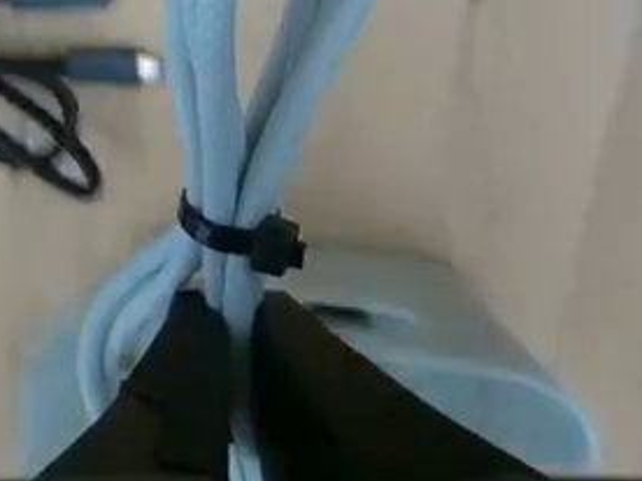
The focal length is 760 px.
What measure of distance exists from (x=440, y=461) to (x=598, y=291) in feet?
0.78

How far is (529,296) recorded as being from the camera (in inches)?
11.32

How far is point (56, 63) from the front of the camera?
24.2 centimetres

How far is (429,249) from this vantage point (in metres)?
0.28

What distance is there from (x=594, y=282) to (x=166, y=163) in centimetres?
15.4

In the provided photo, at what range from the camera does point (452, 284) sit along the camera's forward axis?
10.52 inches

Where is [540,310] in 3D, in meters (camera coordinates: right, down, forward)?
(0.075, 0.024, 0.290)

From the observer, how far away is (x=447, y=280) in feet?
0.88

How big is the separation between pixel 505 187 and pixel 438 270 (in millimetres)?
36

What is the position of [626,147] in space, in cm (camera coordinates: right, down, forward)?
(9.7, -3.1, 27.1)

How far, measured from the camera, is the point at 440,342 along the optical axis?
214 mm

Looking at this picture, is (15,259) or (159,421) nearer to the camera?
(159,421)

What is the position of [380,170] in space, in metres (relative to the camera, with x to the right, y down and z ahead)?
(0.019, -0.024, 0.269)

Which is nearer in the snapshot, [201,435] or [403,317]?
[201,435]

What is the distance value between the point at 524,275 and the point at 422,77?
80mm

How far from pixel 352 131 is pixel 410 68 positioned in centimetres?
2.8

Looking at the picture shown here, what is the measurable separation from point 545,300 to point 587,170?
0.158ft

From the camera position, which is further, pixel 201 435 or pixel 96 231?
pixel 96 231

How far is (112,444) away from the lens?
62 millimetres

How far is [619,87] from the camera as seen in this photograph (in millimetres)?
263

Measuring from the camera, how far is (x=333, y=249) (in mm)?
274
